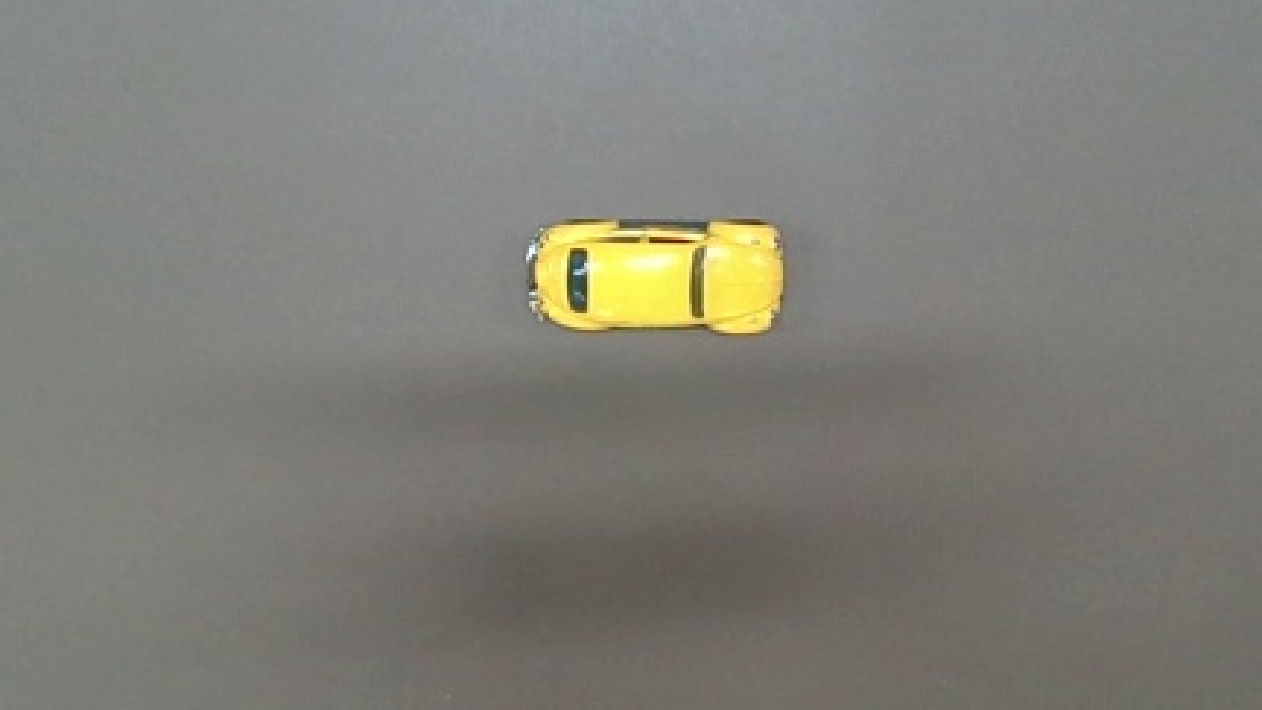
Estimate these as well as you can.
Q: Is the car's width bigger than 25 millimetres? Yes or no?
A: Yes
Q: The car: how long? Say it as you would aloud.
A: One hundred nine millimetres
